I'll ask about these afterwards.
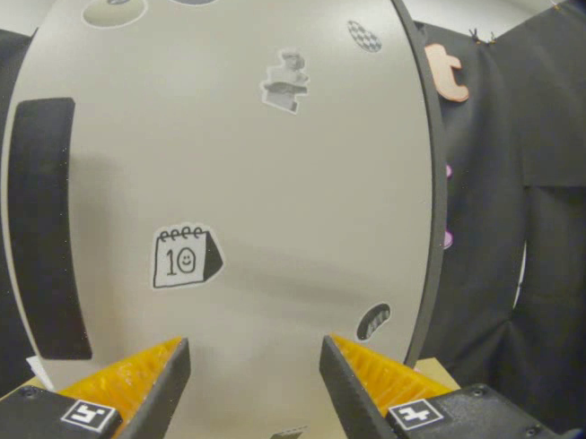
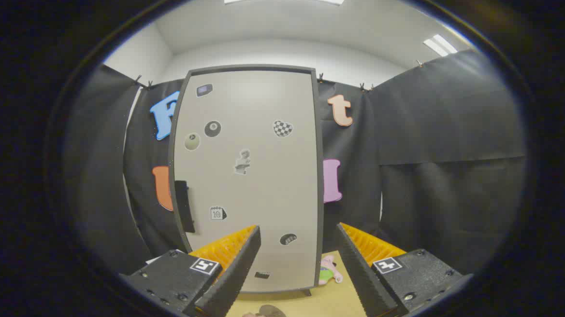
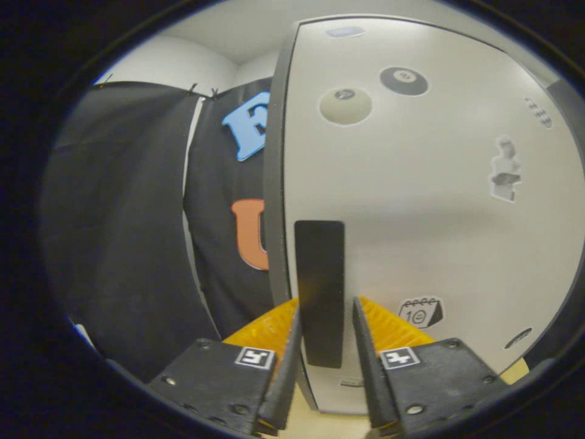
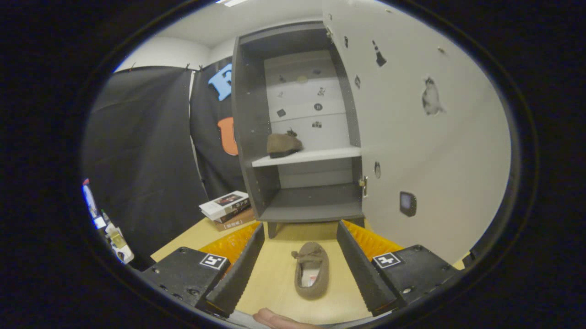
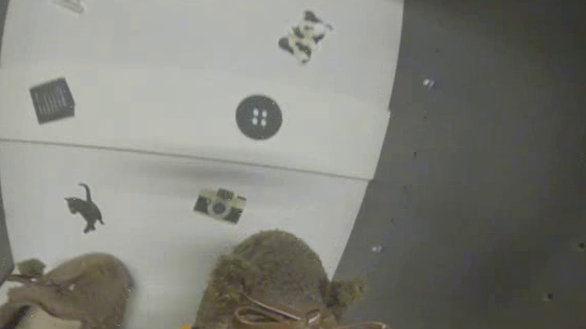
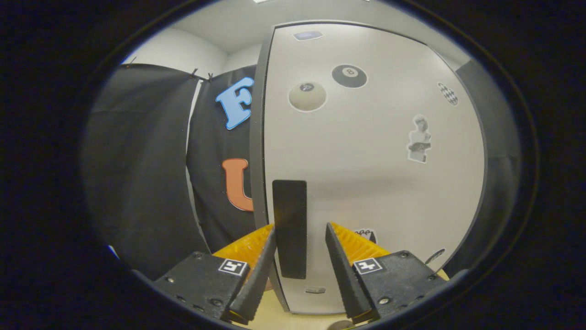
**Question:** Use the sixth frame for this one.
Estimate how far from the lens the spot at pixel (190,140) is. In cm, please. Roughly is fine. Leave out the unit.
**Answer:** 80

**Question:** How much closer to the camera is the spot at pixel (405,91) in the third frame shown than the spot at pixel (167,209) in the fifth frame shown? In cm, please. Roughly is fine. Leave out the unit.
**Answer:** 15

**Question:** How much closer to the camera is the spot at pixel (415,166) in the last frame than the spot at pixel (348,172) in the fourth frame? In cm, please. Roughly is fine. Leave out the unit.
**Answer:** 47

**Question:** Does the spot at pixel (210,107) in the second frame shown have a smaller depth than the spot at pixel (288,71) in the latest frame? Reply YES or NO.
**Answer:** NO.

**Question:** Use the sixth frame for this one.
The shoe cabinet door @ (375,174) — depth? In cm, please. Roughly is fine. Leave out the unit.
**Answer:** 14

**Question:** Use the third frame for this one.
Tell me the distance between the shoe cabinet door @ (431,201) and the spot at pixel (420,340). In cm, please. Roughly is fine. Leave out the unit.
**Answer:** 10

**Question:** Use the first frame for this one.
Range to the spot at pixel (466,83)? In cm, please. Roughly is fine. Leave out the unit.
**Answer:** 77

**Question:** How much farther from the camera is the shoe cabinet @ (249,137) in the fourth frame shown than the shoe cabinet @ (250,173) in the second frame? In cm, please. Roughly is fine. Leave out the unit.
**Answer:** 10

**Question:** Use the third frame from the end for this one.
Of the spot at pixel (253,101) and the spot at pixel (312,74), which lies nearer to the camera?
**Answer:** spot at pixel (253,101)

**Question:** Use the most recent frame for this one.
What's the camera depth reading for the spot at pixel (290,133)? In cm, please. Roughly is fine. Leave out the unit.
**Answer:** 16

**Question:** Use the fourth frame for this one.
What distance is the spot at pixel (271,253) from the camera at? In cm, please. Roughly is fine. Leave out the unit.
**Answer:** 37

